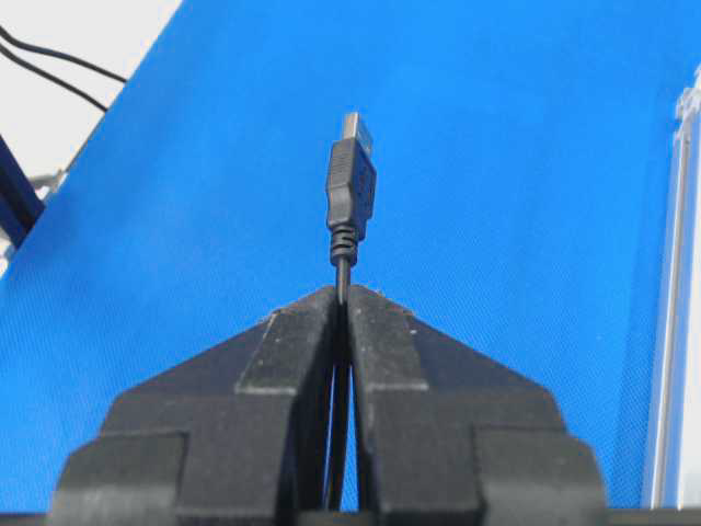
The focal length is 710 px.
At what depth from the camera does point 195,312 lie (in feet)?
0.867

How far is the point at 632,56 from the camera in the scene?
324 millimetres

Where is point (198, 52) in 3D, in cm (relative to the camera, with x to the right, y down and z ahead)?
(-6.7, -10.1, 32.4)

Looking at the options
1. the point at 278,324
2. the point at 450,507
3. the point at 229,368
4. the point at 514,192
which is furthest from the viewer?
the point at 514,192

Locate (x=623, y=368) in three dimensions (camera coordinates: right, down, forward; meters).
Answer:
(0.100, 0.035, 0.257)

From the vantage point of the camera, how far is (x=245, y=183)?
0.293 meters

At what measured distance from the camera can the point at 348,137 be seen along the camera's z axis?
17.1cm

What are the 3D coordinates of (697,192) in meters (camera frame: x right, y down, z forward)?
(0.124, -0.028, 0.251)

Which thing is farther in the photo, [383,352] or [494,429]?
[383,352]

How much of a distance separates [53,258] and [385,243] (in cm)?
12.8

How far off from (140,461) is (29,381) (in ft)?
0.665

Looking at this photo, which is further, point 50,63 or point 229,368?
point 50,63

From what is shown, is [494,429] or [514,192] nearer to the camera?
[494,429]

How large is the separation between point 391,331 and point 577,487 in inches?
1.92

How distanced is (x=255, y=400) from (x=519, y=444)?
0.029 meters

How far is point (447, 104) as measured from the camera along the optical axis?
0.313 metres

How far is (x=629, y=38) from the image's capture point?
0.328 metres

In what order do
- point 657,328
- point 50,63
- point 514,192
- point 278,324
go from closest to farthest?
point 278,324 < point 657,328 < point 514,192 < point 50,63

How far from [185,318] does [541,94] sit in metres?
0.182

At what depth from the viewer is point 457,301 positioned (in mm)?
269

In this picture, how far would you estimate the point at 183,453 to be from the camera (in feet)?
0.232

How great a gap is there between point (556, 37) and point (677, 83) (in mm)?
57

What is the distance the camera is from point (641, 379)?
0.834 feet
